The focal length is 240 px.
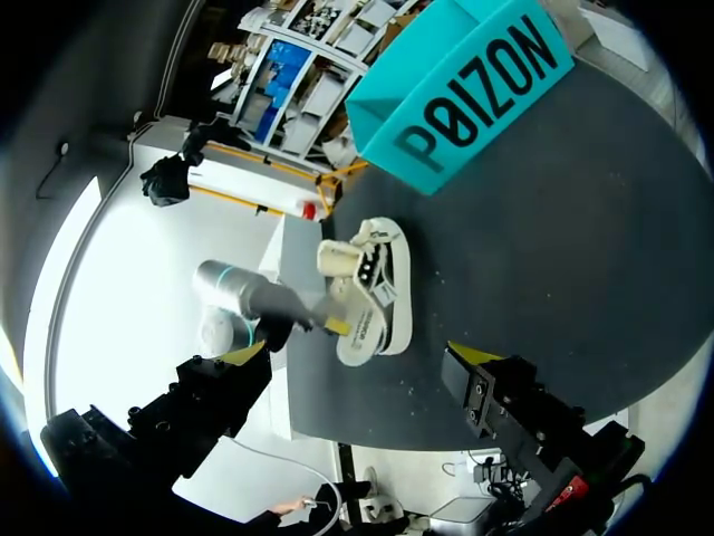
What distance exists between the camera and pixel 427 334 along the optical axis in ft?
1.100

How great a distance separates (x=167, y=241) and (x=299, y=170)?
1.472 metres

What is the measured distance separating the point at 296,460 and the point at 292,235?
165.9cm

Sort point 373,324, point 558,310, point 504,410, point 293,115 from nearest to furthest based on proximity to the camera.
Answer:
1. point 504,410
2. point 558,310
3. point 373,324
4. point 293,115

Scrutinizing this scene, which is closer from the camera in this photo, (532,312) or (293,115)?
(532,312)

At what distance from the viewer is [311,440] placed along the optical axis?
55.65 inches

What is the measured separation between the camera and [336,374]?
0.526 metres

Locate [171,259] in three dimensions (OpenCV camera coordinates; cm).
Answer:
(-153.1, -4.4, 148.8)

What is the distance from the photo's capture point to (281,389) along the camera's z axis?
1248mm

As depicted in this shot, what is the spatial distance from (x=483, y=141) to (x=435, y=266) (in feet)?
0.718

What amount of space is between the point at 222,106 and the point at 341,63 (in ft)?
6.201

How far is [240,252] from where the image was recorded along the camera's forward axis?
6.242ft

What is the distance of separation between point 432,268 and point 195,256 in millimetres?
1952

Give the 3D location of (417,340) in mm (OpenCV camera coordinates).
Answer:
(94, 118, 349)

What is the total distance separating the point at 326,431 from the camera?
0.503m

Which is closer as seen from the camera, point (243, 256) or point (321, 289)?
point (321, 289)

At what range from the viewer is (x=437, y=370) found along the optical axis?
30.1cm

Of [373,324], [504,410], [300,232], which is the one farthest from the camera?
[300,232]

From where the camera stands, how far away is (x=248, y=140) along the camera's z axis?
2.020 meters

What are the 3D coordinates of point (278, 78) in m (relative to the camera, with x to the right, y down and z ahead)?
(-0.718, -1.682, 1.543)

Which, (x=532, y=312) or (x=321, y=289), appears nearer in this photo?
(x=532, y=312)

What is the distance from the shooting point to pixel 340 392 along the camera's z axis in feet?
1.618

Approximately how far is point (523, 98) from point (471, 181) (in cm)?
17.2
